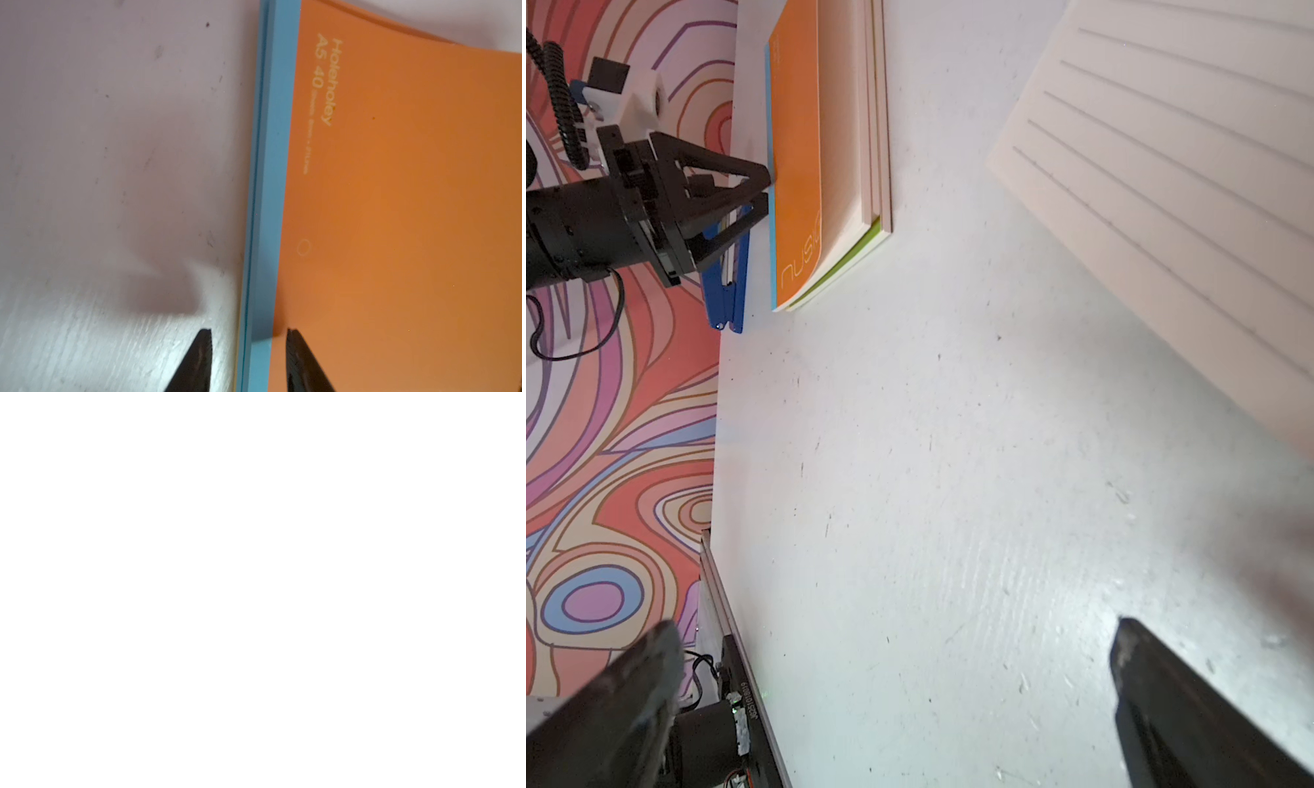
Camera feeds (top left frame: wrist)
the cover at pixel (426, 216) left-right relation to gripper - right
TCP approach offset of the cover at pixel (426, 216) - 37 mm
